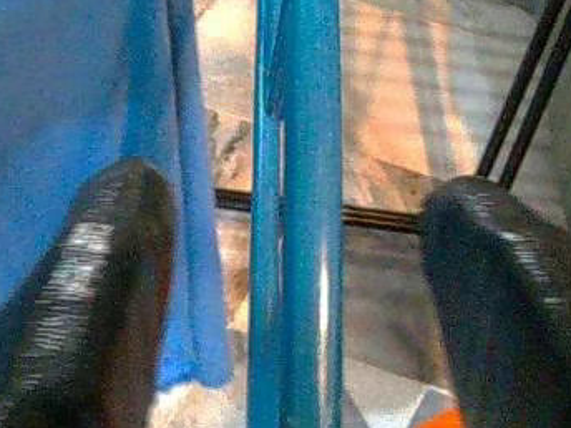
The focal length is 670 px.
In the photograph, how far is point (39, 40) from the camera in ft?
0.792

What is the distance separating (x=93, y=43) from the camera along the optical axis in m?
0.263

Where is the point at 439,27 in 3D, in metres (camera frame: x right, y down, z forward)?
(0.247, -0.303, 1.090)

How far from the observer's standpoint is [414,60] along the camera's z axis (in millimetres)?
1054

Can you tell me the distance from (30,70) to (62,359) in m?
0.214

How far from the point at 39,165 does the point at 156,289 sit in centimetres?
22.0

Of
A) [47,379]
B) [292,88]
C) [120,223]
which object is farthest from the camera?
[292,88]

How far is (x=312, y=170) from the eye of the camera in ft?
0.319

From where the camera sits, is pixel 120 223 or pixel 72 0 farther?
pixel 72 0

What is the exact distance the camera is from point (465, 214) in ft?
0.303

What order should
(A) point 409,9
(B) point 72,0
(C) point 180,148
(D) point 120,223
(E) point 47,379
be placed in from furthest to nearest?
(A) point 409,9 > (C) point 180,148 > (B) point 72,0 > (D) point 120,223 > (E) point 47,379

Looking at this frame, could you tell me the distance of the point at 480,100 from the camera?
1.030 m

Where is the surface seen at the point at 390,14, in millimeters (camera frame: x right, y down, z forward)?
(170, -325, 1087)

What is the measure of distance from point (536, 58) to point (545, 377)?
0.711m

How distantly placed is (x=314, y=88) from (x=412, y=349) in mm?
781

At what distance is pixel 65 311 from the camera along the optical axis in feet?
0.209

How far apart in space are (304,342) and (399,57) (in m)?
1.014

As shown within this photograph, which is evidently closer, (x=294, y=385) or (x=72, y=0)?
(x=294, y=385)

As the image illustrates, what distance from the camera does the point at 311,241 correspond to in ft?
0.309

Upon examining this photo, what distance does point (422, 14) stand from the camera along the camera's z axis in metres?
1.098

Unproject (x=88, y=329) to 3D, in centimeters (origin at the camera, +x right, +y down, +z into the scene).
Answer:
(-1.9, 1.1, 6.3)

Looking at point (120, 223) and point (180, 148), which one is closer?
point (120, 223)
